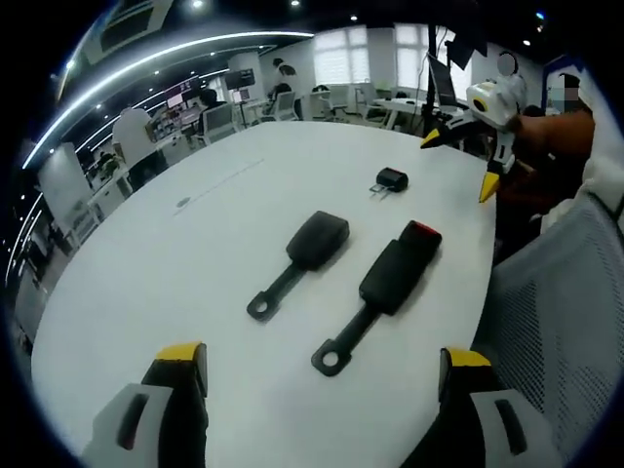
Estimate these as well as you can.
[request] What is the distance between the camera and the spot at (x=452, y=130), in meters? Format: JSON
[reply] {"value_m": 0.254}
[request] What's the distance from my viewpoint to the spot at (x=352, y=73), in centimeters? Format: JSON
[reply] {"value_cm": 309.5}
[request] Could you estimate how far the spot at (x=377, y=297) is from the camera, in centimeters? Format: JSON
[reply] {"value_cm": 18.8}
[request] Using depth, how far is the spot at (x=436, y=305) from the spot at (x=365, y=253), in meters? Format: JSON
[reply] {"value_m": 0.108}
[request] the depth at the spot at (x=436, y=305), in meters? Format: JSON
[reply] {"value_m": 0.193}
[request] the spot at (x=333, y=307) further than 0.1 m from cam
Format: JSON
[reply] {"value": true}
